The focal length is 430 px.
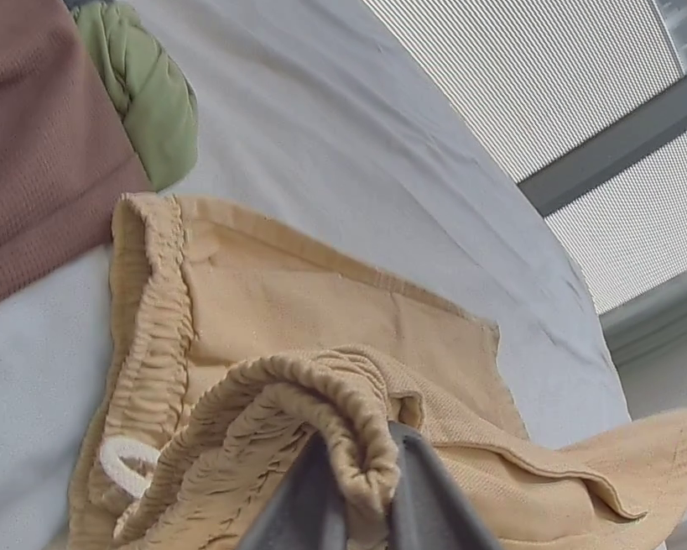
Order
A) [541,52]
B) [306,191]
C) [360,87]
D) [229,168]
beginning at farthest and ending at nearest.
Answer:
[541,52] > [360,87] > [306,191] > [229,168]

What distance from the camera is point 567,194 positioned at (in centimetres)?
136.1

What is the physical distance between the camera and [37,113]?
159 millimetres

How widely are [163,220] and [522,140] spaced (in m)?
1.436

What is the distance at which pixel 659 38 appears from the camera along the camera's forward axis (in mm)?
1042

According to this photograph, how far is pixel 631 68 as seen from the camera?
3.711 feet

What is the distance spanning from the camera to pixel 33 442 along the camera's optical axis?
0.141 metres

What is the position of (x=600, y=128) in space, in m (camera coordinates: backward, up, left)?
(-1.305, 0.485, -0.891)

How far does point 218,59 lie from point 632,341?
2.037 meters

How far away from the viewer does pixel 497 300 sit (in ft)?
2.099

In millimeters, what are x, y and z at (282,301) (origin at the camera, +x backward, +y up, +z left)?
(-264, -16, 37)

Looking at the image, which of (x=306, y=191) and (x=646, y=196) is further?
(x=646, y=196)

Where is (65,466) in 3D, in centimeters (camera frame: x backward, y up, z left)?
(-15.2, -7.9, 11.0)

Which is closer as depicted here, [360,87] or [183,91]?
[183,91]

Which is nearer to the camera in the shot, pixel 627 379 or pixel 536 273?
pixel 536 273

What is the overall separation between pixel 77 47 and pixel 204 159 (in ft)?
0.423

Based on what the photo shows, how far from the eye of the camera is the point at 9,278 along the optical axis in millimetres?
141

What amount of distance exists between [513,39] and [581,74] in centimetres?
27.0

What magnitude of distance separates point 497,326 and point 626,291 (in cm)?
147.9

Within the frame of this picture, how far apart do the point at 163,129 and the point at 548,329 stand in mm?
776

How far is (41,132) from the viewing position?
0.524 feet

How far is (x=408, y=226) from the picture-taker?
20.05 inches

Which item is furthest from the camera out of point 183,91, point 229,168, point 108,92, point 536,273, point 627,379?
point 627,379
